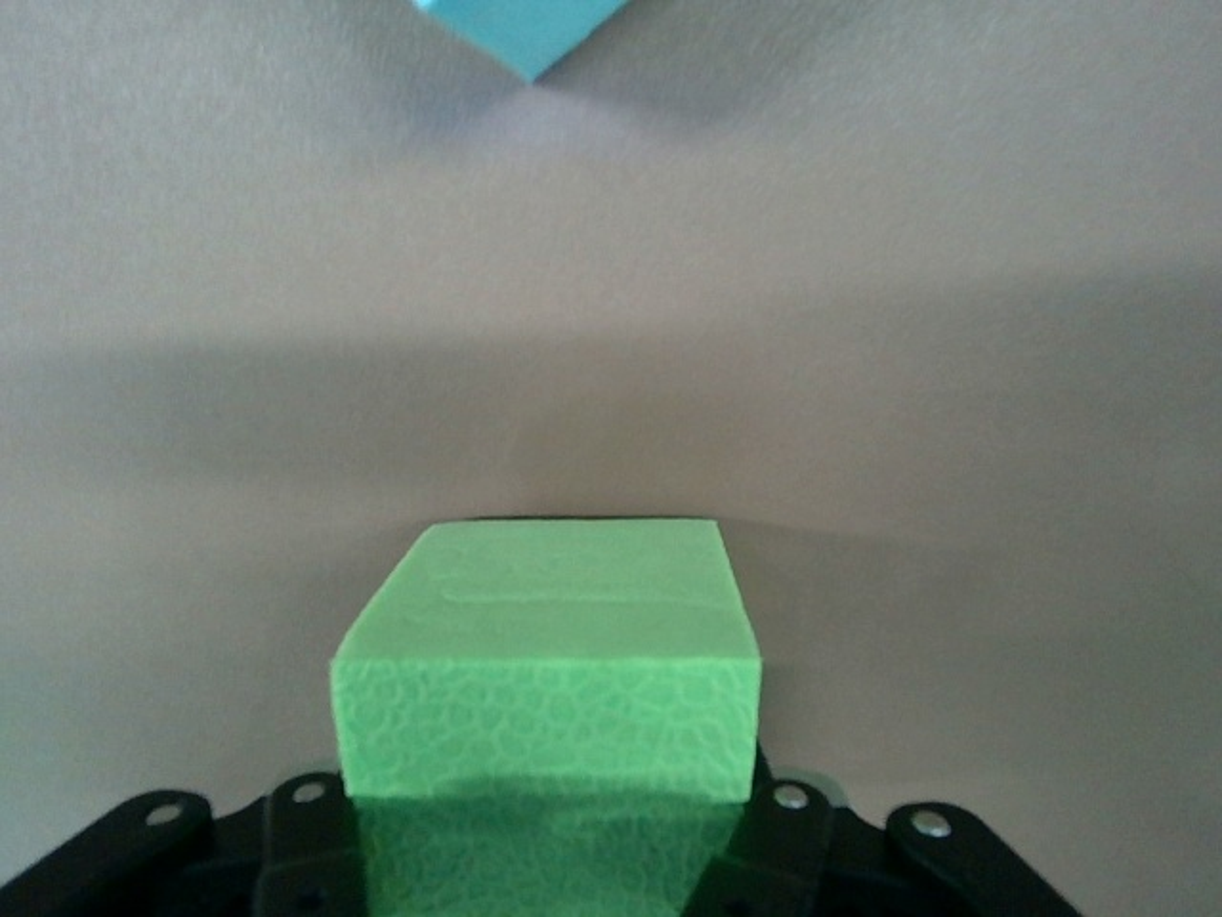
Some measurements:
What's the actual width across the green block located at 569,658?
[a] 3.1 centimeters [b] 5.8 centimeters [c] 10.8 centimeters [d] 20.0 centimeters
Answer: b
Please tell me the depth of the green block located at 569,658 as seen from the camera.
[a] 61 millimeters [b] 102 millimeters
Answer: b
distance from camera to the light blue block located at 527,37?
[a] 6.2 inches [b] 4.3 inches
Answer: b
